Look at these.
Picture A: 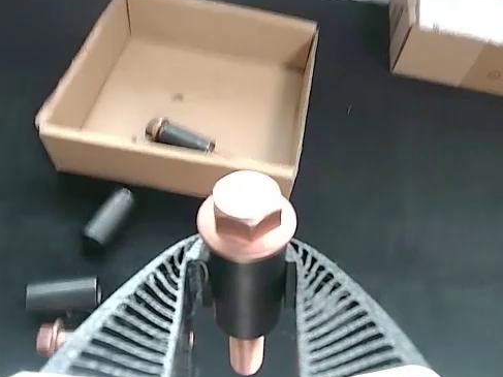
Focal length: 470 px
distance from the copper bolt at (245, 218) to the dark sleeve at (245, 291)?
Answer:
1.0 inches
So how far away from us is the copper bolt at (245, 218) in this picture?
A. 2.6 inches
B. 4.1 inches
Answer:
B.
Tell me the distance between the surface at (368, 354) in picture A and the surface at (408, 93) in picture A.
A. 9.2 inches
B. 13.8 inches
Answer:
B.
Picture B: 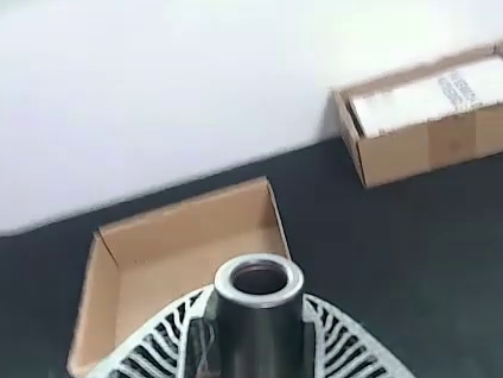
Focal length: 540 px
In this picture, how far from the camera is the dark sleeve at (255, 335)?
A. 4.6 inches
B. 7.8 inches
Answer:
A.
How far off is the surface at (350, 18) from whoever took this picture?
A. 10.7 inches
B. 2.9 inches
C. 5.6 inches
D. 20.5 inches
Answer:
D.
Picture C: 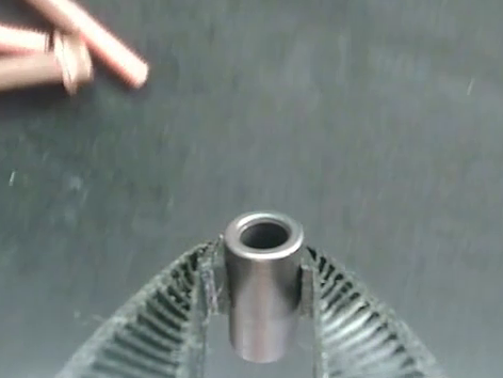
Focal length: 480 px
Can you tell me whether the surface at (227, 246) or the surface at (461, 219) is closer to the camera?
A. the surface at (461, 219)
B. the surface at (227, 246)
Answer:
B.
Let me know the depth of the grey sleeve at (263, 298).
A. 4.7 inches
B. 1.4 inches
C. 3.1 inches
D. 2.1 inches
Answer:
A.
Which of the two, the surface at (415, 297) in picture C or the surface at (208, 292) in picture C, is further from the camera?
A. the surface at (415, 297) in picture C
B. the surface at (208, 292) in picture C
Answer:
A.
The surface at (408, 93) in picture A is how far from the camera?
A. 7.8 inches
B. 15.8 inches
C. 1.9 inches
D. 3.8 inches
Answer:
B.
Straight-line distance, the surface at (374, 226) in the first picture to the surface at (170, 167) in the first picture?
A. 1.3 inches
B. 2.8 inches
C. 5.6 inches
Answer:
C.
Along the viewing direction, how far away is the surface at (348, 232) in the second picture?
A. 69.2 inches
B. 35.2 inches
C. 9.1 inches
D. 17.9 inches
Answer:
D.
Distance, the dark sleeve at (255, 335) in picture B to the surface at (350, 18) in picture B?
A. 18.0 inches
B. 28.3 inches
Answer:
A.
